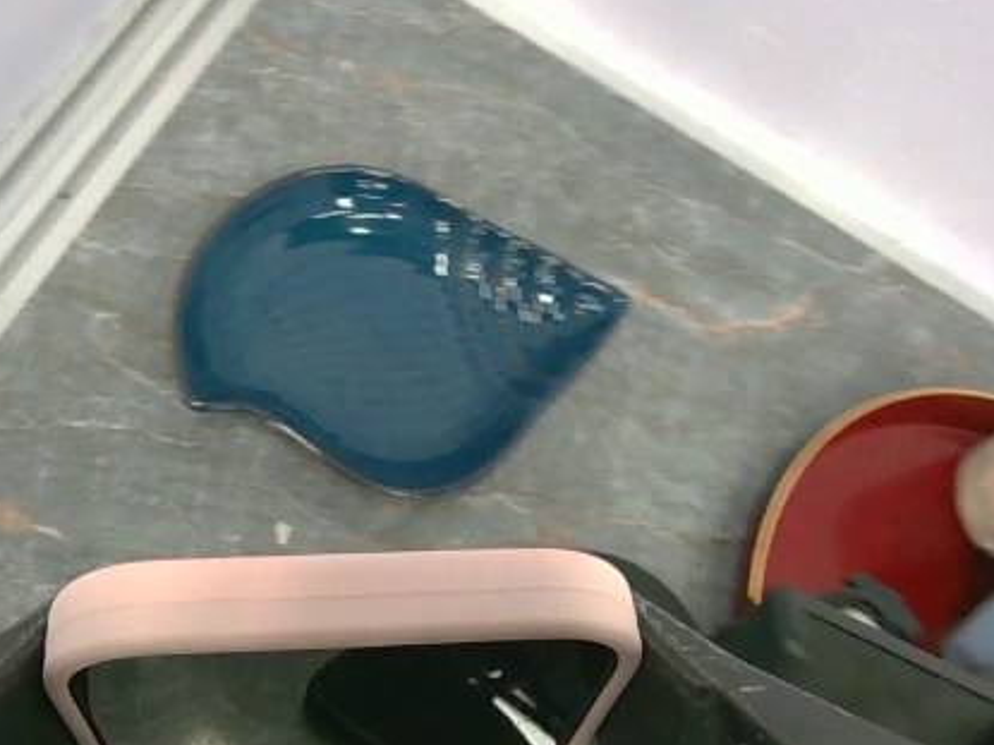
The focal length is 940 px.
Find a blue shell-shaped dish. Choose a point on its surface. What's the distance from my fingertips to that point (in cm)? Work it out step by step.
Where the fingertips would meet: pixel (348, 607), depth ≈ 14.9 cm
Blue shell-shaped dish: pixel (358, 312), depth ≈ 43.7 cm
Forward = object depth − fingertip depth = 43.7 − 14.9 = 28.8 cm
Right of the fingertips ≈ 0.1 cm
Down from the fingertips ≈ -10.1 cm
Distance = √(forward² + right² + down²) = √(28.8² + 0.1² + (-10.1)²) = 30.5 cm
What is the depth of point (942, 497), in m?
0.497
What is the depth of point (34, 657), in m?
0.113
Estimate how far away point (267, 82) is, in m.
0.481
